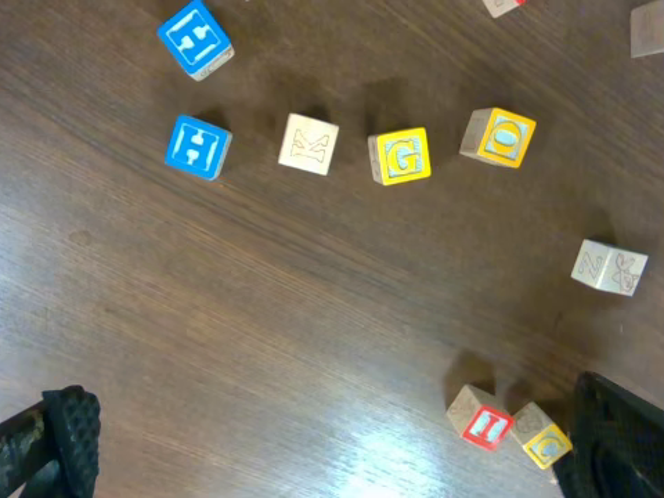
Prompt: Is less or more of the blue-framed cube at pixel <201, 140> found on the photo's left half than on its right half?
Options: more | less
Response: more

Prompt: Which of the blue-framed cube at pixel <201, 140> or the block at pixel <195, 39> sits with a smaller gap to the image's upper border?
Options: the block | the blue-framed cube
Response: the block

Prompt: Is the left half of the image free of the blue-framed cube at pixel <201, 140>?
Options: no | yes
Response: no

